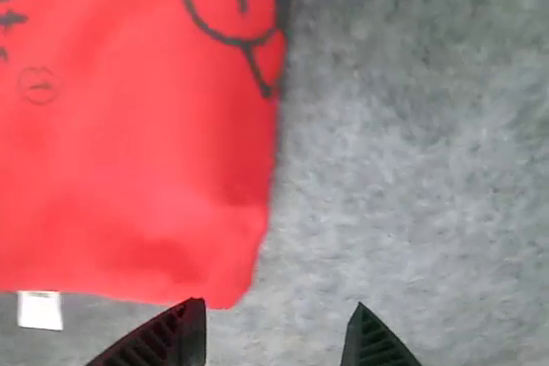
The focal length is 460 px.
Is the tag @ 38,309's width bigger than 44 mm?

no

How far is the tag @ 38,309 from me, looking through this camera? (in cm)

approx. 19.9 cm

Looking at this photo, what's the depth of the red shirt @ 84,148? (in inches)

approx. 6.4 in

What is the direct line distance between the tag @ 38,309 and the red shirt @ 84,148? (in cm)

approx. 7.9 cm

